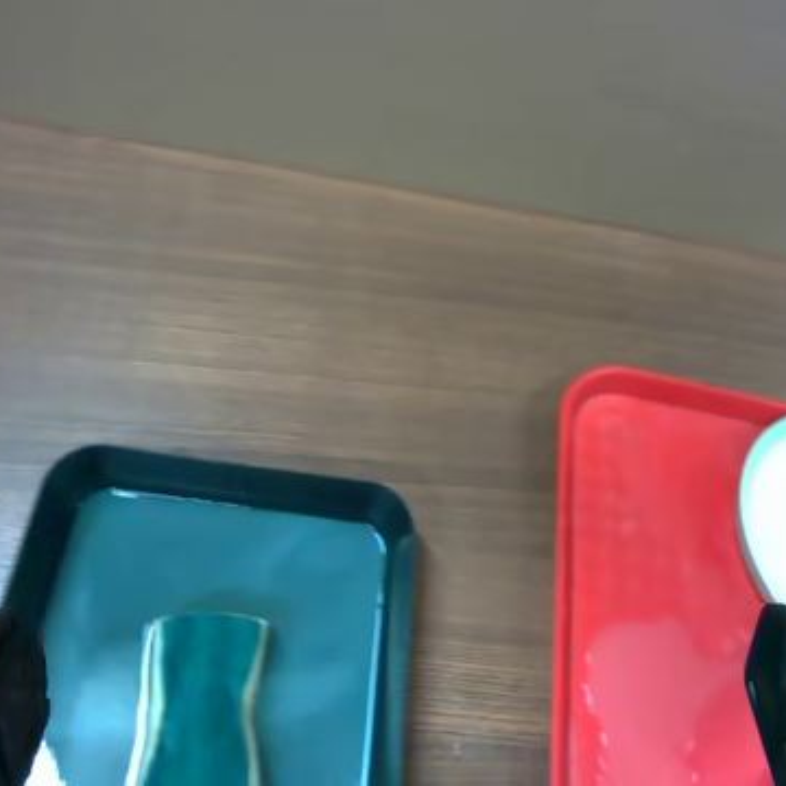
Relative to the gripper in the camera image, which side does the green-topped sponge leave unoccupied, right or left?
right
Moving sideways, through which edge could the green-topped sponge leave the frame only after the longer trip: right or left?
right
